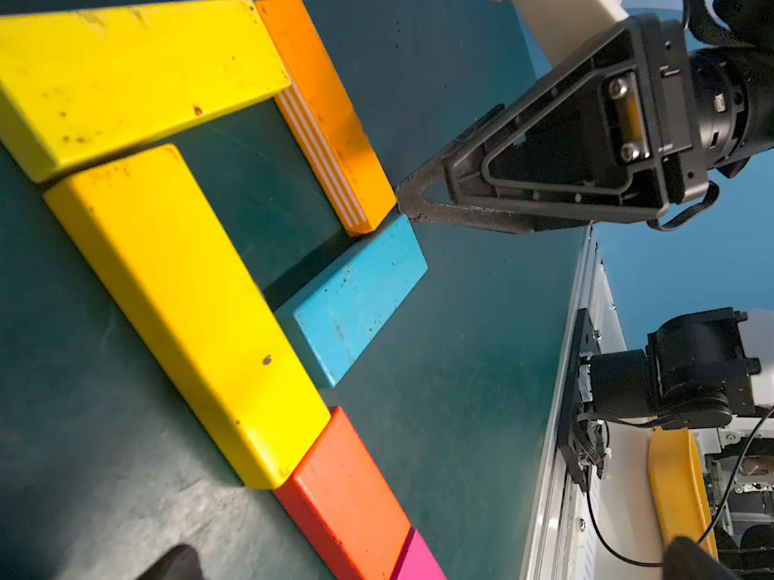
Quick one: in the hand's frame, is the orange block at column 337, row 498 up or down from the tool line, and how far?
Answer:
0.039 metres down.
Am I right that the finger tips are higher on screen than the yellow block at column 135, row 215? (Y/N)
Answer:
N.
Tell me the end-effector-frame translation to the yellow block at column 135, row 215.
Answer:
0.070 metres to the left / 0.051 metres up / 0.041 metres forward.
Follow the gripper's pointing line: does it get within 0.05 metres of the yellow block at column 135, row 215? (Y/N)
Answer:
N.
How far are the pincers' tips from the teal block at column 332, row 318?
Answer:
0.083 metres.
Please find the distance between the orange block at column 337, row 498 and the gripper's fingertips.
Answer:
0.065 metres.
